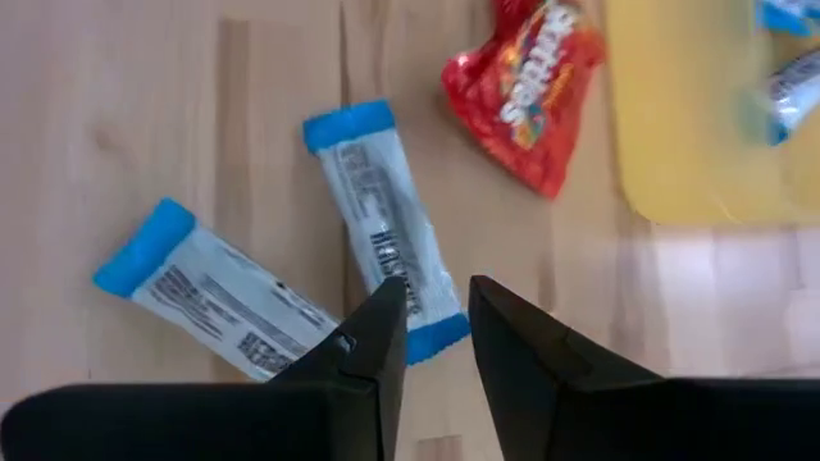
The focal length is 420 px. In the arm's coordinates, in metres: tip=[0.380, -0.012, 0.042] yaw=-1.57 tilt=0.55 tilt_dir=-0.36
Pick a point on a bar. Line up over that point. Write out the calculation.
Bar: pixel (383, 231)
Where the gripper would land: (417, 296)
Offset right in the image ≈ -0.012 m
Offset up in the image ≈ 0.021 m
Image right, in the arm's axes = (cos(yaw), sin(yaw)) = (cos(-1.57), sin(-1.57)) = (0.001, -1.000)
Image up, in the arm's axes = (-sin(yaw), cos(yaw)) = (1.000, 0.001)
Move = offset right × image right + offset up × image up = -0.012 × (0.001, -1.000) + 0.021 × (1.000, 0.001) = (0.021, 0.012) m
Goal = tip + move = (0.380, -0.012) + (0.021, 0.012) = (0.401, 0.000) m
Length of the move = √(0.021² + 0.012²) = 0.024 m
Already lined up (within 0.02 m)? 0.024 ≥ 0.02, so no
